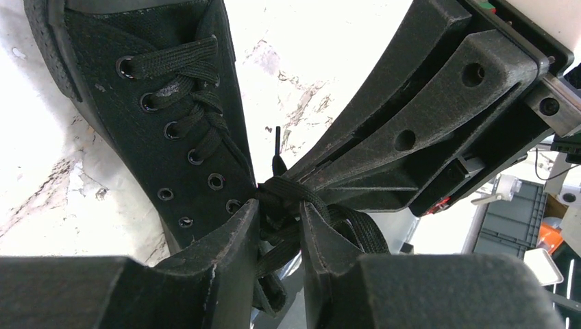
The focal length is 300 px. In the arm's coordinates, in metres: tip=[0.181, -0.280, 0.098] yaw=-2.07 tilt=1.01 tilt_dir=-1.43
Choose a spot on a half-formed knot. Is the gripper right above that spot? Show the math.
Half-formed knot: pixel (281, 187)
Spot straight below the gripper: (279, 205)
Error right in the image: about 0.002 m
Error up in the image: about 0.008 m
Image right, in the arm's axes = (cos(yaw), sin(yaw)) = (cos(-2.07), sin(-2.07)) = (-0.479, -0.878)
Image up, in the arm's axes = (-sin(yaw), cos(yaw)) = (0.878, -0.479)
Move = error right * image right + error up * image up = 0.002 * (-0.479, -0.878) + 0.008 * (0.878, -0.479) = (0.006, -0.006) m
Target = tip + move = (0.181, -0.280) + (0.006, -0.006) = (0.187, -0.286) m
Length of the move = sqrt(0.006^2 + (-0.006)^2) = 0.008 m
Lined up (within 0.02 m)? 0.008 < 0.02, so yes
